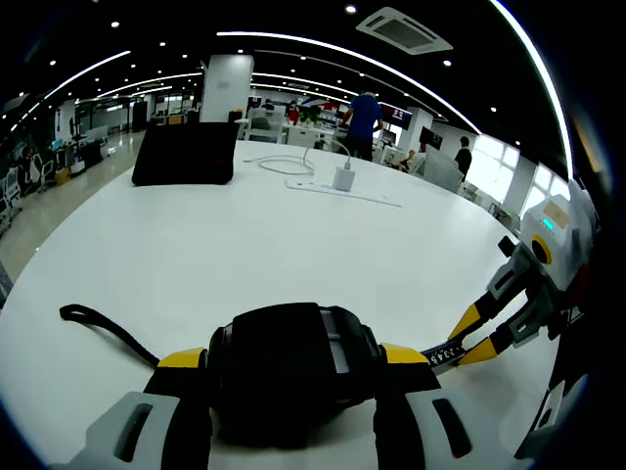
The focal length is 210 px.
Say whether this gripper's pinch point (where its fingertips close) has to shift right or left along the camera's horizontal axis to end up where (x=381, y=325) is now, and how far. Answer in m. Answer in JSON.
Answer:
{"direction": "right", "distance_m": 0.074}

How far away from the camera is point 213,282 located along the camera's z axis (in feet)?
0.61

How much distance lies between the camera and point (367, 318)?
0.19m

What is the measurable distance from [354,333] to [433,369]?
0.14m

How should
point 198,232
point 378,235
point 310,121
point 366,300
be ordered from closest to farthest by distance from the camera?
point 366,300
point 198,232
point 378,235
point 310,121

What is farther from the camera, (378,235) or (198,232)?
(378,235)

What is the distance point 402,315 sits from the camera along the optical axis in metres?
0.20

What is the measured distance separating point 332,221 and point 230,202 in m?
0.17

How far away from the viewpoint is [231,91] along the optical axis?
12.091 feet

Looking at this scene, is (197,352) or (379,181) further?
(379,181)

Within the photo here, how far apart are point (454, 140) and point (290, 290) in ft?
22.22

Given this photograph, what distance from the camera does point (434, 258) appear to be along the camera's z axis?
12.26 inches

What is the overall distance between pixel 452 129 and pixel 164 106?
27.416ft

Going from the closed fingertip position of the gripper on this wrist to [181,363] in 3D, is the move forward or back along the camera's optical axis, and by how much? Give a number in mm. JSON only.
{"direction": "back", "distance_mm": 43}

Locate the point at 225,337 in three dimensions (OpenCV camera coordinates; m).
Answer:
(-0.033, 0.038, 0.079)

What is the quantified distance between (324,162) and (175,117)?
5.92m

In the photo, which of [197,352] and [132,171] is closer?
[197,352]

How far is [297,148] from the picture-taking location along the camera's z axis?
2.756ft

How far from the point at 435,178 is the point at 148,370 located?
178.9 centimetres

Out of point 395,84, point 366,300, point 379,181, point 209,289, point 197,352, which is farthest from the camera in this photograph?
point 395,84

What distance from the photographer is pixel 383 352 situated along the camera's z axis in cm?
8.7

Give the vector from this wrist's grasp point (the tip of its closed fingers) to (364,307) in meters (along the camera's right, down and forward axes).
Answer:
(0.059, 0.001, 0.081)

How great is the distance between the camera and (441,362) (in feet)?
0.46

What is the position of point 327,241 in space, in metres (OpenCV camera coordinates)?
(0.034, -0.009, 0.280)

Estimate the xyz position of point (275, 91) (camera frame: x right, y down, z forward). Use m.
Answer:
(-0.787, -4.657, 4.865)

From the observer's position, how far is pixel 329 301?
7.73 inches

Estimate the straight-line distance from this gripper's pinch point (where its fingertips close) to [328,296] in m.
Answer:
0.09
